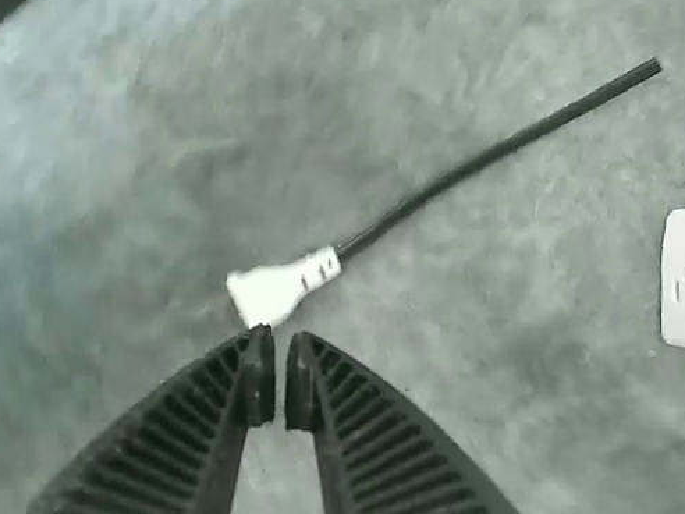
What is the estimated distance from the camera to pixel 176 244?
0.224 metres

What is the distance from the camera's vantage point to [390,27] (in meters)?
0.227

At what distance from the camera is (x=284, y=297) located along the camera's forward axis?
8.55 inches

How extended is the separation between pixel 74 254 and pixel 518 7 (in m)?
0.183

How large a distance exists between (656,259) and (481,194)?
0.070m

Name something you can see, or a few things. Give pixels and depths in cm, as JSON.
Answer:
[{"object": "grey mat", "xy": [455, 387], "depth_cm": 23.2}, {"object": "loose plug", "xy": [277, 290], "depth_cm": 21.7}]

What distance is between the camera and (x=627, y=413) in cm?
23.6

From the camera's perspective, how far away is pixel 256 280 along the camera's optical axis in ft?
0.708

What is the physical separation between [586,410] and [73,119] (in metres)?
0.213

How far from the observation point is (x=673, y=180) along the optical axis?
0.776ft

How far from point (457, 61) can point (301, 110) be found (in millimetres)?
60

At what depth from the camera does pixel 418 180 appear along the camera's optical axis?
22.9cm

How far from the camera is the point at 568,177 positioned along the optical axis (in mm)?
233

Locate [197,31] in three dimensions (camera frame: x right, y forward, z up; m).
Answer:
(-0.052, 0.222, 0.080)

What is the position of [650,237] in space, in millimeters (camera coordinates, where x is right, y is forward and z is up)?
(114, 236, 7)
